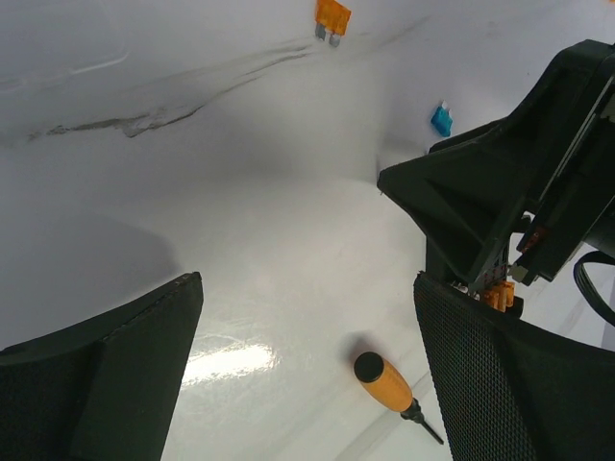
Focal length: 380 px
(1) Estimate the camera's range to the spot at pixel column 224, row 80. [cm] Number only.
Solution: 15.8
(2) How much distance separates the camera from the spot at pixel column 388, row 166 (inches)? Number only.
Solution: 9.0
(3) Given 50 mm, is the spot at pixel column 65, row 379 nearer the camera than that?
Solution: No
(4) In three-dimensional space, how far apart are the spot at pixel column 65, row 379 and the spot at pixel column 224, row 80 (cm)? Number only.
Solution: 12.8
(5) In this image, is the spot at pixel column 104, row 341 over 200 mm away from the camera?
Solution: No
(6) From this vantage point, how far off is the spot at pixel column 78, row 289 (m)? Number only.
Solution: 0.136
